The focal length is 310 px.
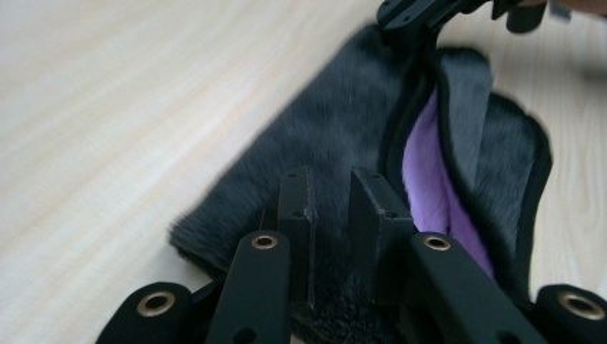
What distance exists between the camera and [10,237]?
13.6 centimetres

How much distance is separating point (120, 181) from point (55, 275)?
1.96 inches

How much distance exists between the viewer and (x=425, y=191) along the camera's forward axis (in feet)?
0.573

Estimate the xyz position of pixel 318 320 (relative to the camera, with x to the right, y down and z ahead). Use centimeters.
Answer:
(0.5, 5.1, 10.7)

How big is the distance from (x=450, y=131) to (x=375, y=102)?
50mm

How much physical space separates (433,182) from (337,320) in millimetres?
104

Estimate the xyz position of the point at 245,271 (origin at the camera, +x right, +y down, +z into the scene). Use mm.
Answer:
(-12, 20, 62)

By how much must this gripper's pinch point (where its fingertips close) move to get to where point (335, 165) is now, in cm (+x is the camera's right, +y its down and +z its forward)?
(0.8, -1.1, 6.1)

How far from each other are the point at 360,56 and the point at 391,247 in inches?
7.38

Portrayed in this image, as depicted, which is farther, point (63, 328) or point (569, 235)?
point (569, 235)

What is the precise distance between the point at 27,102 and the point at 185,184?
0.363 ft

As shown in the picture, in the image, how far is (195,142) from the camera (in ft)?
0.589

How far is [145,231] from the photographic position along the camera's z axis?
0.145 meters

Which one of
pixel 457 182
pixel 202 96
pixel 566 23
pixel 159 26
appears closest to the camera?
pixel 457 182

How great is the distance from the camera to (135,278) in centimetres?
13.3

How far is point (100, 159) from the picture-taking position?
164 millimetres

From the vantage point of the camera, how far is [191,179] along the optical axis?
165 mm

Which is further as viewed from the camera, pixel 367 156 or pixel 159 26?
pixel 159 26

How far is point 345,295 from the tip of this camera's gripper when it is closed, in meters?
0.038

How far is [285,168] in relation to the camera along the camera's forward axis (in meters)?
0.168

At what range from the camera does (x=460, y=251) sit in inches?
2.66

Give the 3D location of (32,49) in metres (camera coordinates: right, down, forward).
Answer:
(-0.180, -0.082, 0.205)

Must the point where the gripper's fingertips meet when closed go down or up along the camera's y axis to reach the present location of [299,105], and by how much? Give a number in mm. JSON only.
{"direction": "up", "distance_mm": 50}

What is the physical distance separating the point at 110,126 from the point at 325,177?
12.6cm

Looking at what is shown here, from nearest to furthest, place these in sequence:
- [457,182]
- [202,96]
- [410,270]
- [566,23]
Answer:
1. [410,270]
2. [457,182]
3. [202,96]
4. [566,23]

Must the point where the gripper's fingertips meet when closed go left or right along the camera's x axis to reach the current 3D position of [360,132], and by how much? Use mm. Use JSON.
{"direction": "right", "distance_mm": 25}

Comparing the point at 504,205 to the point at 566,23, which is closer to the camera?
the point at 504,205
